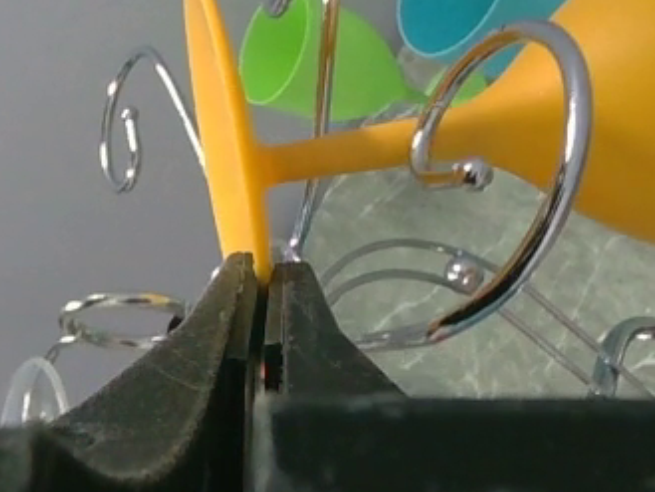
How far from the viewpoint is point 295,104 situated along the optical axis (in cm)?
55.6

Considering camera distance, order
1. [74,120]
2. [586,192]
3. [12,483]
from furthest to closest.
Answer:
[74,120] > [586,192] > [12,483]

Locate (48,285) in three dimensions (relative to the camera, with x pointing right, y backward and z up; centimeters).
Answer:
(-23.9, -73.9, -3.3)

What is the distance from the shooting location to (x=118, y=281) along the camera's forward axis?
2.511 ft

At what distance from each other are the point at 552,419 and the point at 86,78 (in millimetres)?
660

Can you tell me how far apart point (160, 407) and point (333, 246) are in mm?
670

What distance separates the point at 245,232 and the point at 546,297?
42.9 cm

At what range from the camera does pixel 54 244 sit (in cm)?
71.9

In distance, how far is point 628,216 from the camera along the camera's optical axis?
0.170 m

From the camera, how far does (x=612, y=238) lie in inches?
20.76

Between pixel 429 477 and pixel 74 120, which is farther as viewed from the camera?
pixel 74 120

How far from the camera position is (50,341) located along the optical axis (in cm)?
77.0

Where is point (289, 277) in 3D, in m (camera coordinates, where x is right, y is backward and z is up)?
(-0.006, -0.126, -0.004)

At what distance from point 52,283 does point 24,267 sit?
30mm

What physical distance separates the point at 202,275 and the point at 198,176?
10.6cm

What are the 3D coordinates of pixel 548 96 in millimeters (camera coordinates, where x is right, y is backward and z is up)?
(42, -164, 29)

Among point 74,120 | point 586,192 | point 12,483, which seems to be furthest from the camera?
point 74,120

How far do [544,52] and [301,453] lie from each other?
151 millimetres

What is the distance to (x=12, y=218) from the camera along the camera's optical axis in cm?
69.0

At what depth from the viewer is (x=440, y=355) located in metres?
0.627

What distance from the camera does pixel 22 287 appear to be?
2.388 ft

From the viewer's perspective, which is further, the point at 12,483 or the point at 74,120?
the point at 74,120
